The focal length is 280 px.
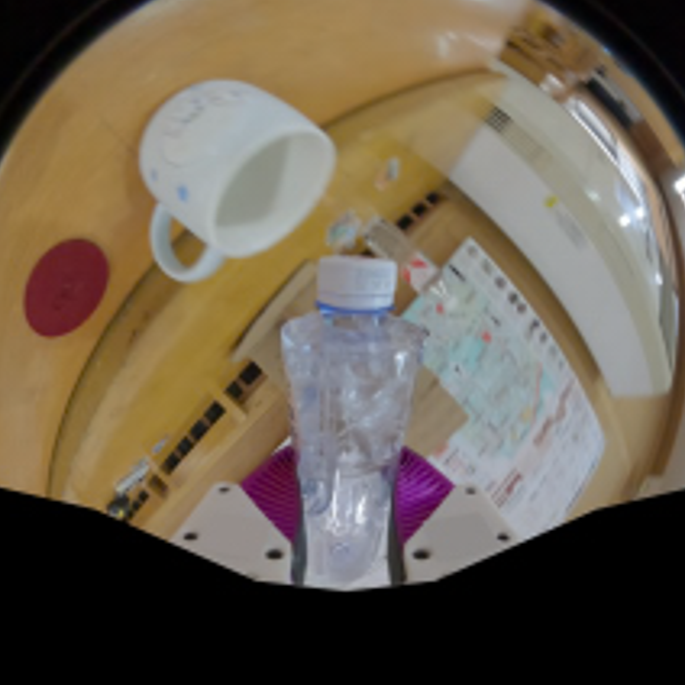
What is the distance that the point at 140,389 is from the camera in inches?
9.96

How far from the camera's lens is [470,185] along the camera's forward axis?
2.261 feet

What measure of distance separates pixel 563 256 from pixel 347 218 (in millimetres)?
658

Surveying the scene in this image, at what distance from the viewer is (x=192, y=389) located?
1.384 ft

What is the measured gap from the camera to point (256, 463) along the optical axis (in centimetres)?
67.8

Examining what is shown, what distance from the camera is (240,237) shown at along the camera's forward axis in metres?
0.146

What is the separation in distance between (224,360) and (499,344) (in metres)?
0.729

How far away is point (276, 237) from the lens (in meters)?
0.161

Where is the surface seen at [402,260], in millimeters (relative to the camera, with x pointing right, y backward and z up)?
(111, -505, 153)

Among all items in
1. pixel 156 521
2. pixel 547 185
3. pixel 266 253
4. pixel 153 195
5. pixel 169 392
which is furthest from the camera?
pixel 156 521

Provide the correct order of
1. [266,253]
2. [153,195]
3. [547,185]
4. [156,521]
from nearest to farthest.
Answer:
[153,195]
[266,253]
[547,185]
[156,521]

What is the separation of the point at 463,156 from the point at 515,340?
0.571 meters

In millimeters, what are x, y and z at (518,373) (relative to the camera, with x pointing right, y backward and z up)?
(544, -750, -98)

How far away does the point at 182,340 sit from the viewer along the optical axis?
0.271 m

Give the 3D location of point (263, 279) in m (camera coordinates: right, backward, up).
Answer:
(-0.099, -0.337, 0.078)

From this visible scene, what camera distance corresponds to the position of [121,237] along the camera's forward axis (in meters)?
0.148

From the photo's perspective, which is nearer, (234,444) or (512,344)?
(234,444)

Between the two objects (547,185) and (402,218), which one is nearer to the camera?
(547,185)

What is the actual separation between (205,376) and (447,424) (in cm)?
44.9

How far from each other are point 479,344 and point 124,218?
822 mm

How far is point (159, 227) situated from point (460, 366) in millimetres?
755

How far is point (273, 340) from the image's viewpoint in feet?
1.763

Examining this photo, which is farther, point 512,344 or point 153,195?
point 512,344
